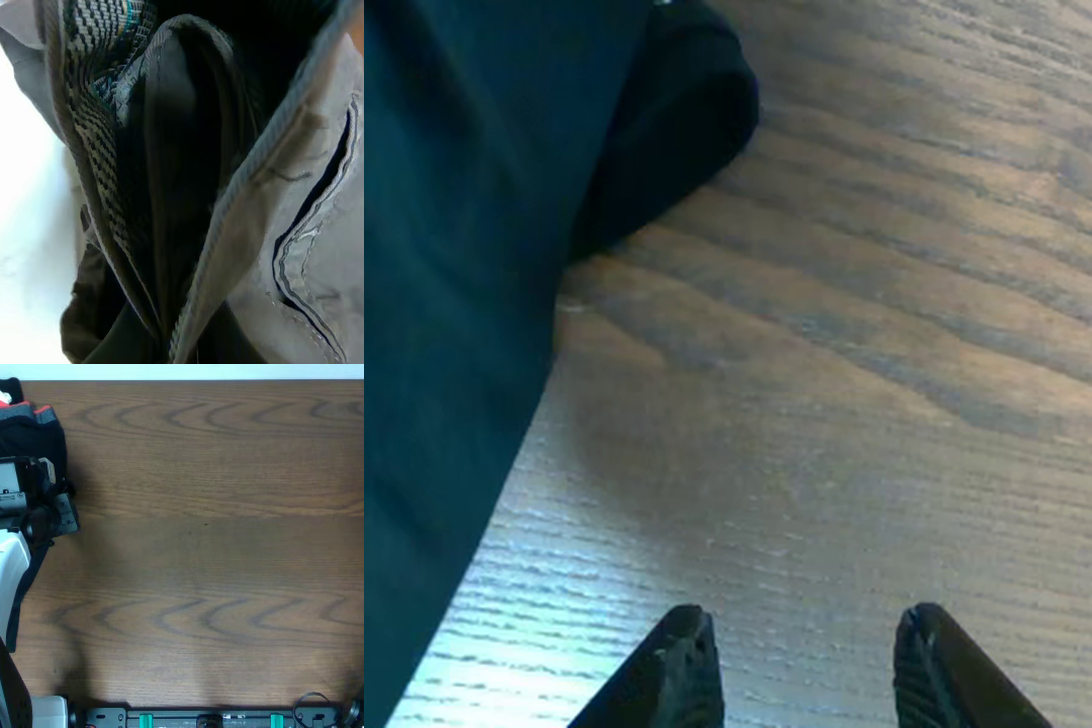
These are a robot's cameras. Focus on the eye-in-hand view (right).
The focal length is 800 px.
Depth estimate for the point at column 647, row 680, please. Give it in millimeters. 73 millimeters.
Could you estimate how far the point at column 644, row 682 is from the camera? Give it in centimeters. 7 centimeters.
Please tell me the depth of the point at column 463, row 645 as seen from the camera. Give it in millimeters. 185 millimeters.
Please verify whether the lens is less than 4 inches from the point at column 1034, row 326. No.
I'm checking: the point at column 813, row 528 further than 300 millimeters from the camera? No.
